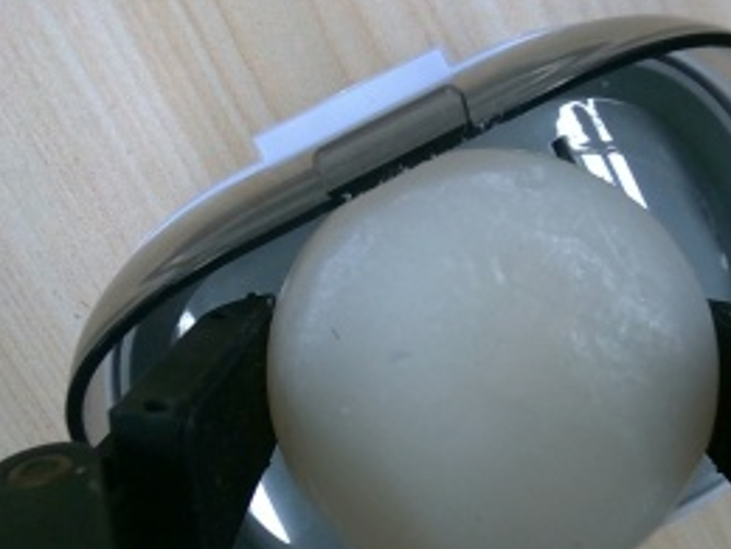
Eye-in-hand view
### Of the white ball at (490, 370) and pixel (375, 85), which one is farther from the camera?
pixel (375, 85)

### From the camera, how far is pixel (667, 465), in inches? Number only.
3.0

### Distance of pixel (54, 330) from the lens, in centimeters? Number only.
14.9

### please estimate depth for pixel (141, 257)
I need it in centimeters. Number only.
13.9

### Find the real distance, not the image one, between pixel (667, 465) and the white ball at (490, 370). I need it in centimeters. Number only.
2.8

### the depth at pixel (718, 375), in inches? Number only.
3.1

